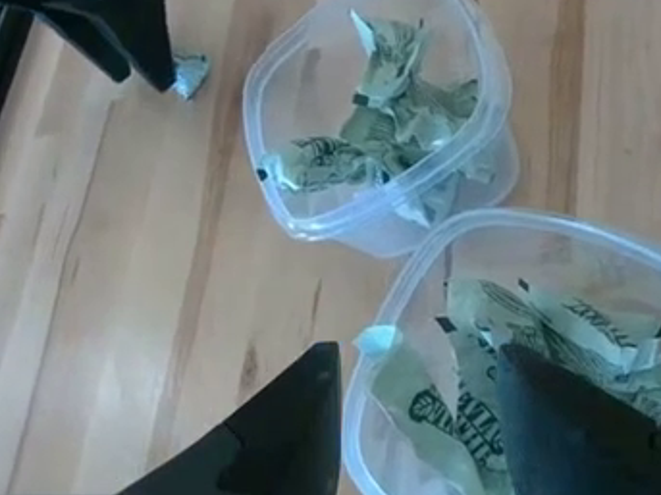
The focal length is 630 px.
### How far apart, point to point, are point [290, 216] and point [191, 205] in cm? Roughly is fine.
Approx. 13 cm

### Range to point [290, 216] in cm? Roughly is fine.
Approx. 20 cm

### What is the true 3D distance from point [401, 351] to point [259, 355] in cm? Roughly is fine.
Approx. 11 cm

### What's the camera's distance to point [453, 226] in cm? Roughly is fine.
Approx. 22 cm

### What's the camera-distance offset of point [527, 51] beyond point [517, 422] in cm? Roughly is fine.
Approx. 15 cm

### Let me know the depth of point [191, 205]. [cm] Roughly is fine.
Approx. 31 cm

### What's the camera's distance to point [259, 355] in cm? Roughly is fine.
Approx. 26 cm

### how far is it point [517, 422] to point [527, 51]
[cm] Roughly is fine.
Approx. 18 cm

